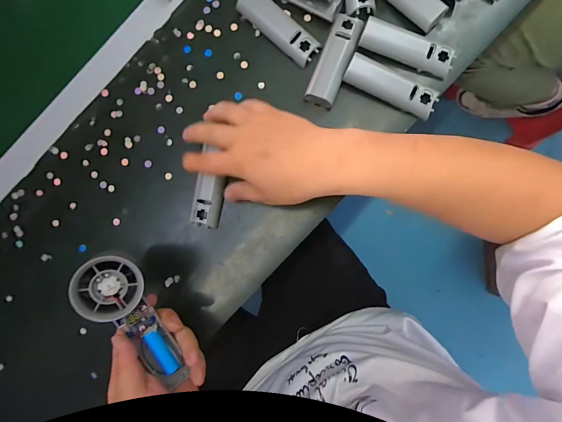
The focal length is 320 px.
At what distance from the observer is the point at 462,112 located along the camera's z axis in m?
1.02

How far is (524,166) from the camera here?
270mm

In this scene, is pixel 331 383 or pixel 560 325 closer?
pixel 560 325

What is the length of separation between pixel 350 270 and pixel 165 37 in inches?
19.17

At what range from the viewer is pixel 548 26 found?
1.811 feet

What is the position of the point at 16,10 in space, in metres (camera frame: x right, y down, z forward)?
(-0.588, -0.444, 0.714)

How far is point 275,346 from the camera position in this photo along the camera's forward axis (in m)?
0.60

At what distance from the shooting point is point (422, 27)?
355 mm

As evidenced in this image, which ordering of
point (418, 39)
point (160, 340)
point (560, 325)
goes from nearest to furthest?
point (560, 325) → point (160, 340) → point (418, 39)

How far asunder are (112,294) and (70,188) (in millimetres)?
180

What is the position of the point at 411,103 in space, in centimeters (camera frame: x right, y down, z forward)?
(14.3, -11.8, 35.2)

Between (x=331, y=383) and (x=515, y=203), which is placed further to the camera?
(x=331, y=383)

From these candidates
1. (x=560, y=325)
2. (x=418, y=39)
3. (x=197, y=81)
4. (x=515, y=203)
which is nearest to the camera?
(x=560, y=325)

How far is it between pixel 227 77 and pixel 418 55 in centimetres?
21.6

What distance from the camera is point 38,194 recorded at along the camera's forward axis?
39.3 cm

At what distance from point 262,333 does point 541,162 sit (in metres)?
0.49

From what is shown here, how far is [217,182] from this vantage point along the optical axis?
366mm

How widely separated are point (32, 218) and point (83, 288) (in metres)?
0.19

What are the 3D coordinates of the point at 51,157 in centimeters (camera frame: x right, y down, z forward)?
(-28.1, -6.5, 39.4)

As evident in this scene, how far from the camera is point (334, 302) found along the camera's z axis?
0.63 meters

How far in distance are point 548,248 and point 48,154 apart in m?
0.53

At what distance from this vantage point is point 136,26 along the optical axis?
1.330 feet

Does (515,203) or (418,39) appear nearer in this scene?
(515,203)
